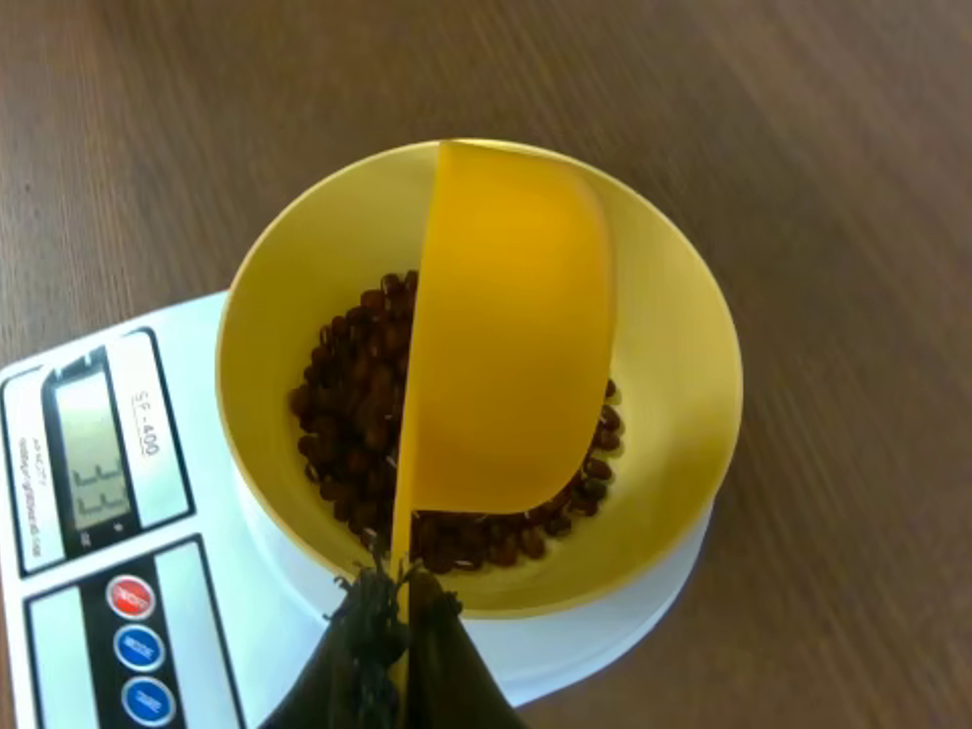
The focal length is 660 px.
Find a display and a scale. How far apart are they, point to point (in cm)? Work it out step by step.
Display: pixel (96, 472), depth ≈ 20.5 cm
Scale: pixel (169, 600), depth ≈ 18.8 cm
Offset across the image ≈ 4.5 cm
Depth offset = 20.5 − 18.8 = 1.7 cm
Total distance = √(offset across the image² + depth offset²) = √(4.5² + 1.7²) = 4.8 cm
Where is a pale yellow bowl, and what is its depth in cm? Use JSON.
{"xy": [343, 235], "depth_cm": 18.1}
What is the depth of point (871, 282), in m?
0.263
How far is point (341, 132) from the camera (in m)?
0.290
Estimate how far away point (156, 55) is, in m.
0.308
